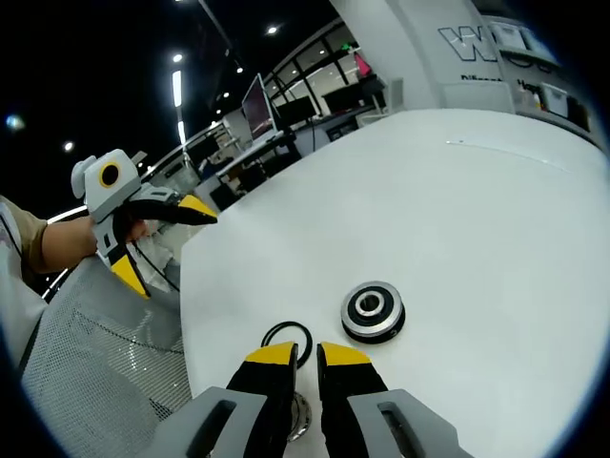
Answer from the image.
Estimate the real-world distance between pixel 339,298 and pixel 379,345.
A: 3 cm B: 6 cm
B
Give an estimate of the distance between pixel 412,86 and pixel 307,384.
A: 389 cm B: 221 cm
B
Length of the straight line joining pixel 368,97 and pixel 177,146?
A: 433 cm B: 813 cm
A
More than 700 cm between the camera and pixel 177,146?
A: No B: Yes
A
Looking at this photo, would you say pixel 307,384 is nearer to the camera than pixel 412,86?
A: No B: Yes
B
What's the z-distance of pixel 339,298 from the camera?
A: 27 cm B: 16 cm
B
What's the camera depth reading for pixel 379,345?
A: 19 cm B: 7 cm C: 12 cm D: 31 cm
C
